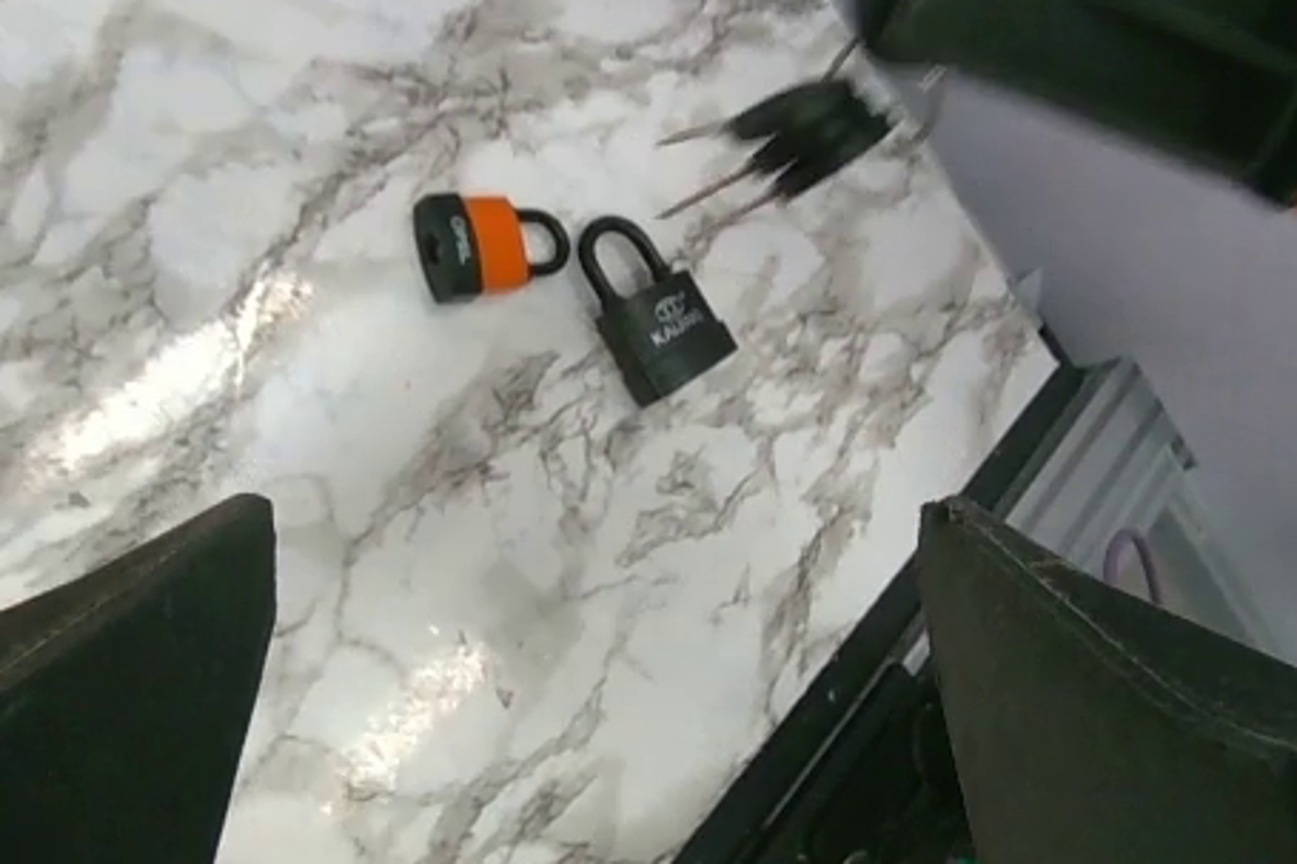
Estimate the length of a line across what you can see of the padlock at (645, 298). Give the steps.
Real span ≈ 5.1 cm
Edges: (598, 330), (686, 272)
Span in pixels = sqrt((686 - 598)^2 + (330 - 272)^2) = 105 px
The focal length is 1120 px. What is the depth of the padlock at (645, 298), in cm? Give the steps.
Depth = focal length * real span / span in pixels = 1120 * 5.1 / 105 = 54.4 cm
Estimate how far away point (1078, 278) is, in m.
0.725
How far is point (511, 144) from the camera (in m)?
0.528
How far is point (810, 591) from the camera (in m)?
0.566
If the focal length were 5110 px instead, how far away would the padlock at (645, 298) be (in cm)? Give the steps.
Depth = focal length * real span / span in pixels = 5110 * 5.1 / 105 = 248.2 cm
